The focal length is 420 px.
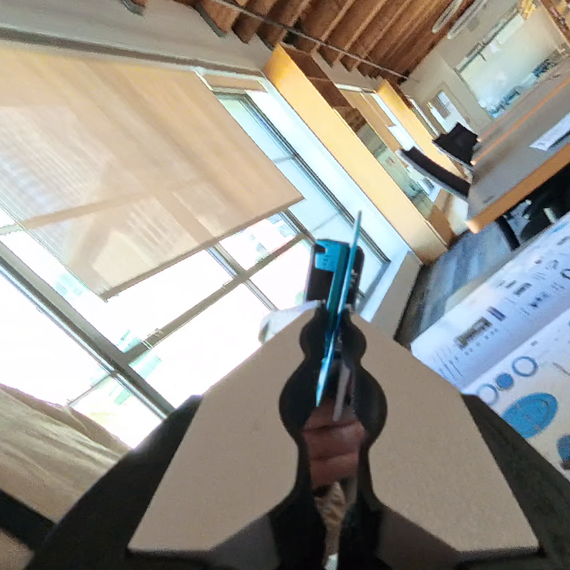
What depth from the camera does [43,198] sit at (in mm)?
2098

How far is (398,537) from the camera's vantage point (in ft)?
0.196

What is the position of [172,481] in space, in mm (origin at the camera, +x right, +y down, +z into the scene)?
(-20, 36, 73)

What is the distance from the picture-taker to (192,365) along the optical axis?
2.247 m

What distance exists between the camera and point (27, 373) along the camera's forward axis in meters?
1.744

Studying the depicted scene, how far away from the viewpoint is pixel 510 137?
1678mm

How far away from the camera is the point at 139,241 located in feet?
7.475

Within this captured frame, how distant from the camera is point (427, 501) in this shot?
6.2cm

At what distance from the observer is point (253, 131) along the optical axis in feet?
15.321

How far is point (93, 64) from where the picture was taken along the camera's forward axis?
3013mm
